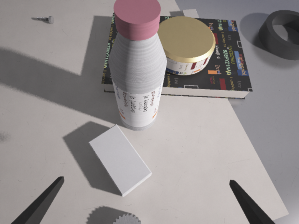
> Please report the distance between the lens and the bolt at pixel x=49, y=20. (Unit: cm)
32.4 cm.
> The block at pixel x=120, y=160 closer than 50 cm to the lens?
Yes.
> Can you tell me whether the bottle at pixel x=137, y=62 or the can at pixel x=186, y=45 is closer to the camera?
The bottle.
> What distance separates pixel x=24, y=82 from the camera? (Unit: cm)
28.0 cm.
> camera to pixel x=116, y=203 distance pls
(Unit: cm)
21.6 cm.
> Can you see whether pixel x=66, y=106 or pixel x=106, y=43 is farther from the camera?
Pixel x=106, y=43.
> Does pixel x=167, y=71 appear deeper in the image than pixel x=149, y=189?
Yes.
